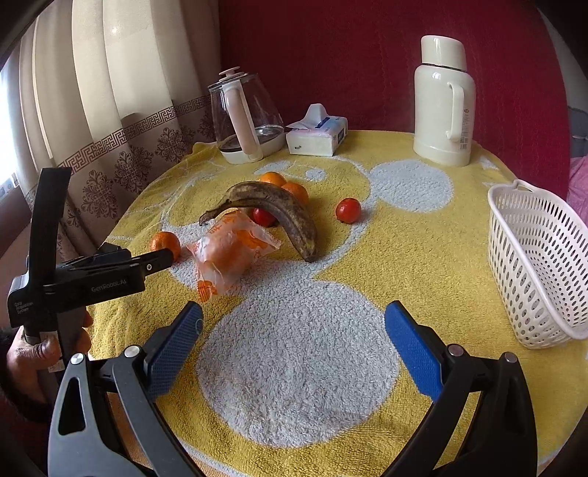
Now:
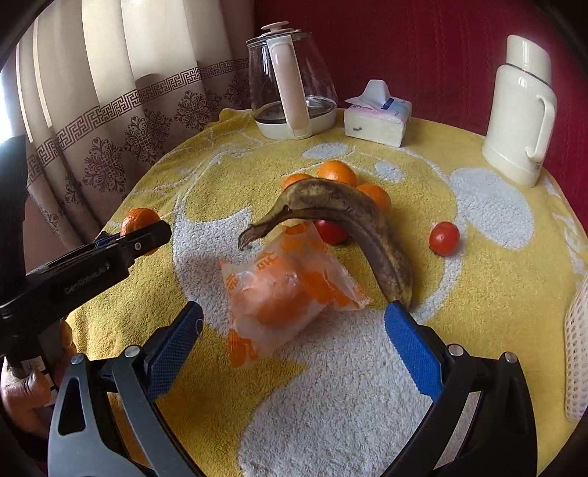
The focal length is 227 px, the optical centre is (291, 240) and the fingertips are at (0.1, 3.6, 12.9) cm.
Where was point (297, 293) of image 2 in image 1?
[234, 241]
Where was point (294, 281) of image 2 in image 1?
[231, 234]
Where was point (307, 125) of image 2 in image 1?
[257, 150]
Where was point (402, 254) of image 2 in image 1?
[305, 220]
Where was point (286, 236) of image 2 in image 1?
[226, 215]
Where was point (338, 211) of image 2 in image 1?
[260, 199]
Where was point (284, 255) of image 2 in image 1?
[224, 224]
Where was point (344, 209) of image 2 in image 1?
[263, 197]
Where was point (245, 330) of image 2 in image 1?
[207, 276]
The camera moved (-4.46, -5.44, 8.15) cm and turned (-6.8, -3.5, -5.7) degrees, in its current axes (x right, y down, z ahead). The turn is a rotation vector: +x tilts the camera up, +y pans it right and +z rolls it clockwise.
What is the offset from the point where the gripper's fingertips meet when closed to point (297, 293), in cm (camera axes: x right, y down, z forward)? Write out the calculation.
In image 1: (234, 241)
Lens distortion: small
Corrected for the turn = (234, 241) rotated by (6.8, 3.5, 5.7) degrees = (250, 209)
Disparity in y = 209 - 293 = -84 px
Pixels from centre = 209 - 240 = -31 px
Depth = (focal length * move down - pixels from centre * move ahead) / disparity = (227 * (-5.44) - (-31) * 8.15) / (-84) = (-1234.88 - (-252.65)) / (-84) = -982.23 / (-84) = 11.7 cm
Right of the camera = (x - centre x) * depth / focal length = (297 - 291) * 11.7 / 227 = 0.3 cm
Down from the camera = (y - centre y) * depth / focal length = (293 - 240) * 11.7 / 227 = 2.7 cm
Offset = (right, down, depth) - fingertips = (0.3, 2.7, 11.7) - (0.1, 3.6, 12.9) = (0.2, -0.9, -1.2) cm
Between the fingers? maybe
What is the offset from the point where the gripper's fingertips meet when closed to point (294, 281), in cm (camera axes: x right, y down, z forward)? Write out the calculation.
In image 1: (231, 234)
Lens distortion: small
Corrected for the turn = (231, 234) rotated by (6.8, 3.5, 5.7) degrees = (247, 202)
Disparity in y = 202 - 281 = -79 px
Pixels from centre = 202 - 240 = -38 px
Depth = (focal length * move down - pixels from centre * move ahead) / disparity = (227 * (-5.44) - (-38) * 8.15) / (-79) = (-1234.88 - (-309.7)) / (-79) = -925.18 / (-79) = 11.7 cm
Right of the camera = (x - centre x) * depth / focal length = (294 - 291) * 11.7 / 227 = 0.2 cm
Down from the camera = (y - centre y) * depth / focal length = (281 - 240) * 11.7 / 227 = 2.1 cm
Offset = (right, down, depth) - fingertips = (0.2, 2.1, 11.7) - (0.1, 3.6, 12.9) = (0.1, -1.5, -1.2) cm
Between the fingers? no
